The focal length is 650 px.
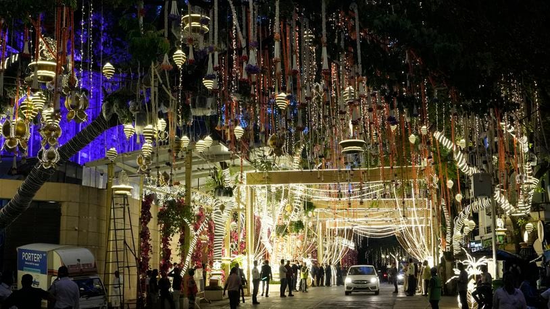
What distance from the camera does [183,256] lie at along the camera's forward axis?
19766 mm

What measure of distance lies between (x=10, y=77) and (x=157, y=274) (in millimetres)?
8815

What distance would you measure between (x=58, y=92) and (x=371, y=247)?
59366 millimetres

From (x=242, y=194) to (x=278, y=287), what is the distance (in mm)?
7258

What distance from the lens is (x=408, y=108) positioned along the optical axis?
31.7ft

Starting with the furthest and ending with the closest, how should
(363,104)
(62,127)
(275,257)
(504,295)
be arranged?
(275,257) > (62,127) > (363,104) > (504,295)

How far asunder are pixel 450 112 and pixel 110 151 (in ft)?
29.3

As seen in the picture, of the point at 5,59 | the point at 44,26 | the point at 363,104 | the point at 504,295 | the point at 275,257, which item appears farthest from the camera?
the point at 275,257

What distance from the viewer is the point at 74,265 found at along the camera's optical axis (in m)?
15.5

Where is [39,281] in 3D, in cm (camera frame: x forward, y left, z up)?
(1573, 573, -308)

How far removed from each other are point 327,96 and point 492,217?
462 cm

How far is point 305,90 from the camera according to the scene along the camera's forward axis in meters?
10.4

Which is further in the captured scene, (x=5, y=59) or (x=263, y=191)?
(x=263, y=191)

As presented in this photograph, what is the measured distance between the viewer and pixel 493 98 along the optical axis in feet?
28.9

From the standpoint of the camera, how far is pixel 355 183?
26.0 m

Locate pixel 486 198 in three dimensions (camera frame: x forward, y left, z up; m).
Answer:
(20.84, -6.84, -1.43)

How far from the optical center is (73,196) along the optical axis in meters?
18.8

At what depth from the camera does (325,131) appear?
78.8 ft

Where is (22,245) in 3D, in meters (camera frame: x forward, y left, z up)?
(18.47, 7.22, -2.60)

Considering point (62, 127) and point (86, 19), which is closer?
point (86, 19)

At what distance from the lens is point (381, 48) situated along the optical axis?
963 cm

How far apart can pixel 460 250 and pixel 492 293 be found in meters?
11.5
